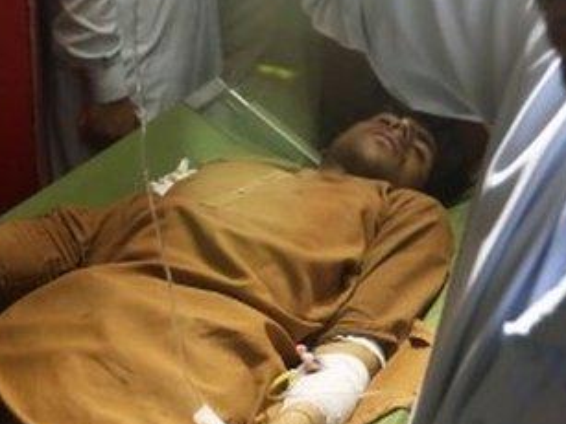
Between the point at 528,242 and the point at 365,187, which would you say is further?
the point at 365,187

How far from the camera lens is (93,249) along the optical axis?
1.60 meters

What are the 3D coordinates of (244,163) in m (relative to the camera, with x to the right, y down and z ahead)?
(-0.07, -0.09, 1.81)

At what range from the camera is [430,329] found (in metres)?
1.61

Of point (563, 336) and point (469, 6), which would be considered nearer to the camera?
point (563, 336)

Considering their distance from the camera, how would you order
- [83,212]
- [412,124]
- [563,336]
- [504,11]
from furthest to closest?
1. [412,124]
2. [83,212]
3. [504,11]
4. [563,336]

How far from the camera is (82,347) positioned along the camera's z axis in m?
1.31

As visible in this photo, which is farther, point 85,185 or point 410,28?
point 85,185

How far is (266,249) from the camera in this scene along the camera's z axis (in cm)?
162

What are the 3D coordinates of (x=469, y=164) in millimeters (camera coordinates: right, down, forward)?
(366, -95, 2094)

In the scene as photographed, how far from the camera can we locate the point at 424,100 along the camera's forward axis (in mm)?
1041

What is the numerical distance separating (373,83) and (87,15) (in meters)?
0.54

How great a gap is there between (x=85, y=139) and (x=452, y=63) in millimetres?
1059

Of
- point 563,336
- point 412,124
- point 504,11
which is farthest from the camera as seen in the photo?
point 412,124

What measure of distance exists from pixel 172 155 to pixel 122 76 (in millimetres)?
186

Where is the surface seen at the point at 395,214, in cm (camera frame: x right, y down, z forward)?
(19, 0, 179)

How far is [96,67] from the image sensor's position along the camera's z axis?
5.71 ft

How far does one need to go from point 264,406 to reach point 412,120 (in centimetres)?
79

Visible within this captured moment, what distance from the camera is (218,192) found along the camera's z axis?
5.59ft

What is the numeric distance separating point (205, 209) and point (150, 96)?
0.29m

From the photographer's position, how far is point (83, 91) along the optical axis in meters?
1.82

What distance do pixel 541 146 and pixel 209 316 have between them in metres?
0.75

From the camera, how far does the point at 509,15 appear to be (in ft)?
2.93
